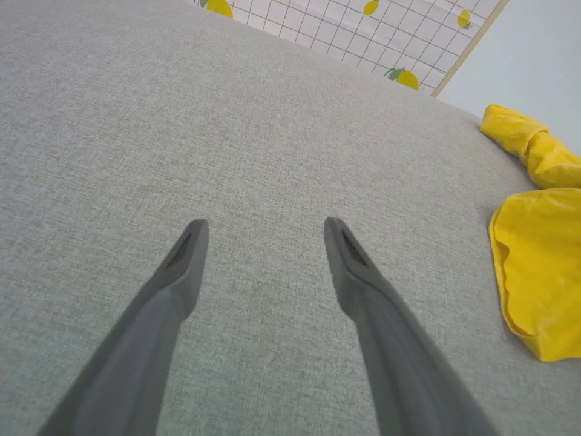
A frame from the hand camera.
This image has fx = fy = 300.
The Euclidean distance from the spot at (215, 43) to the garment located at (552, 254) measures thirty-four centimetres.
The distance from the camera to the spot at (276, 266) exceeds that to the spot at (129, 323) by ten centimetres.
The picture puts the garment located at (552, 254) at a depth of twenty-three centimetres.
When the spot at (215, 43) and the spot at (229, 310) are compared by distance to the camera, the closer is the spot at (229, 310).
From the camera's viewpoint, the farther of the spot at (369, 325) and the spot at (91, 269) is the spot at (91, 269).
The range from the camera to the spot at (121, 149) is sixteen centimetres.
